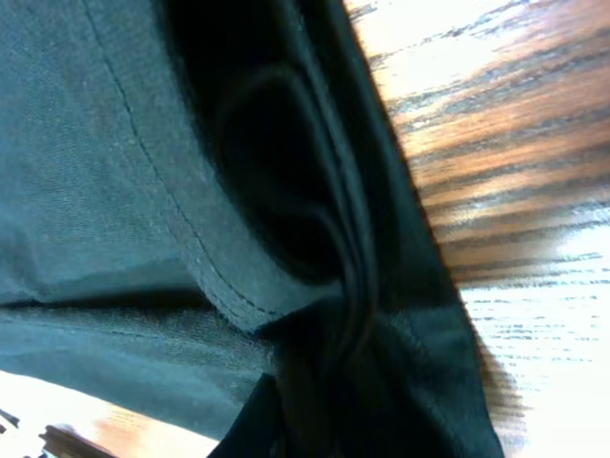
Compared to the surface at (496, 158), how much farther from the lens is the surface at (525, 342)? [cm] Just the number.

2.0

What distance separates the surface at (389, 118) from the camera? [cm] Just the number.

6.9

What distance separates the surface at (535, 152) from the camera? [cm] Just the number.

6.2

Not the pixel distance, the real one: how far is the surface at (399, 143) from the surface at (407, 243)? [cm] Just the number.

2.0

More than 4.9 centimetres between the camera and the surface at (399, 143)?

Yes

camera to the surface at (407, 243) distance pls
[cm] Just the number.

8.1

